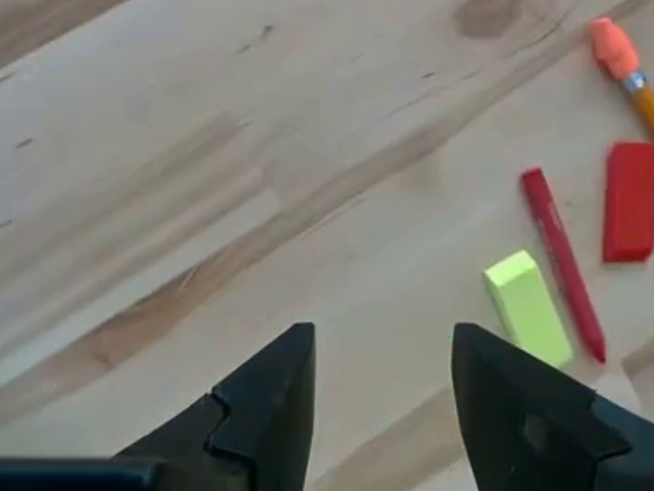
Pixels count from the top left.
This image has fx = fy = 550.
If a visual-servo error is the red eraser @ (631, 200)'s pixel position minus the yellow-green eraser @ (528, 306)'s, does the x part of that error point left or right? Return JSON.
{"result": "right"}

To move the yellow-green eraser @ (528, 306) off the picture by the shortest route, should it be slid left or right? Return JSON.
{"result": "right"}

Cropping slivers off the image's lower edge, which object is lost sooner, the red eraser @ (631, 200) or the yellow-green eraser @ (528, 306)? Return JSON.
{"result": "the yellow-green eraser"}

